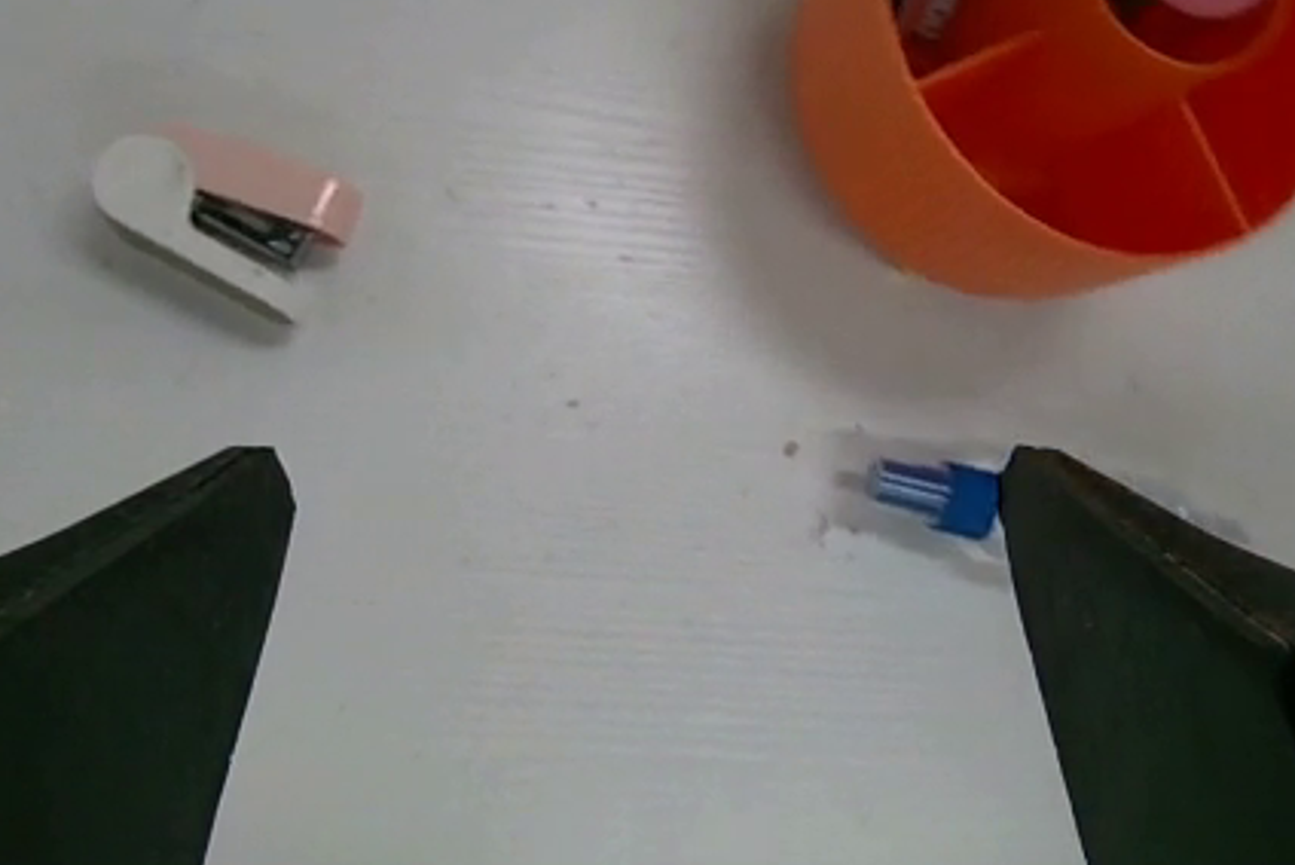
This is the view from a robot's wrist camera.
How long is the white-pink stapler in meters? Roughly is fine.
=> 0.06
